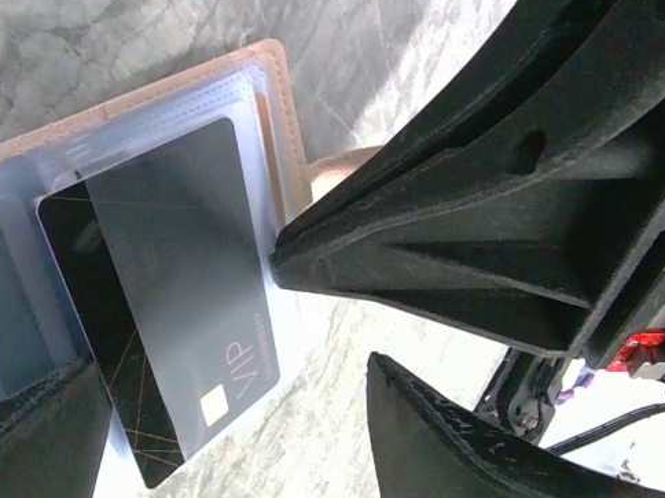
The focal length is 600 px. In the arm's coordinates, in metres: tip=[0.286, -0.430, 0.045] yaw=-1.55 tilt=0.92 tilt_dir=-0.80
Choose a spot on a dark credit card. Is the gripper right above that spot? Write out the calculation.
Dark credit card: pixel (149, 227)
Where the gripper would land: (201, 345)
Offset right in the image ≈ -0.015 m
Offset up in the image ≈ 0.034 m
Image right, in the arm's axes = (cos(yaw), sin(yaw)) = (cos(-1.55), sin(-1.55)) = (0.021, -1.000)
Image up, in the arm's axes = (-sin(yaw), cos(yaw)) = (1.000, 0.021)
Move = offset right × image right + offset up × image up = -0.015 × (0.021, -1.000) + 0.034 × (1.000, 0.021) = (0.034, 0.016) m
New position = tip + move = (0.286, -0.430) + (0.034, 0.016) = (0.320, -0.414) m
Distance to move = √(0.034² + 0.016²) = 0.038 m
Lined up (within 0.02 m)? 0.038 ≥ 0.02, so no
